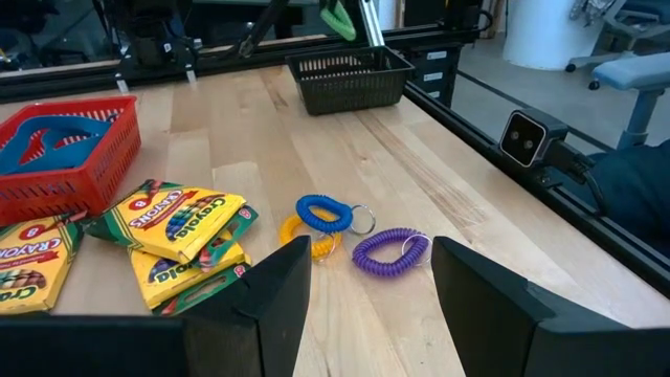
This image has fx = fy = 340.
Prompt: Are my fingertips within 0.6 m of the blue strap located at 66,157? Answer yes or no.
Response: yes

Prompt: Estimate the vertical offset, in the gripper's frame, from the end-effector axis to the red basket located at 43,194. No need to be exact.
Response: It's 0.04 m down in the gripper's frame.

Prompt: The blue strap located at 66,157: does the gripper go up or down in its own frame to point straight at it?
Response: It's down in the gripper's frame.

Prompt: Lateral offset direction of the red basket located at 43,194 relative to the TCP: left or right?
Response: Left, that's it.

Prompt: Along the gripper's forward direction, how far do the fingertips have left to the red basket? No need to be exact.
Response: Around 0.15 m forward.

